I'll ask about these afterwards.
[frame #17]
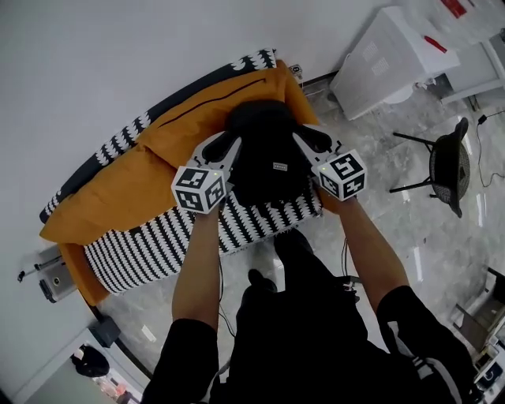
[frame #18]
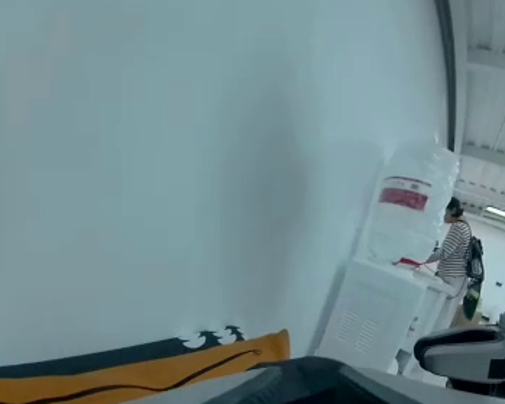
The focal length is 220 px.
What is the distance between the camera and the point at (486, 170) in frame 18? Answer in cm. 247.5
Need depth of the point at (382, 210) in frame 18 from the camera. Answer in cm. 67.3
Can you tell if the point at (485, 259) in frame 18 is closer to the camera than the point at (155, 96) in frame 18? No.
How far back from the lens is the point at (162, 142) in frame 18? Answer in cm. 30.7
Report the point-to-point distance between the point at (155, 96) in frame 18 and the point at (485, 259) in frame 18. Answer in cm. 640.3
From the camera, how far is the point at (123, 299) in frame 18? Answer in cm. 28.8
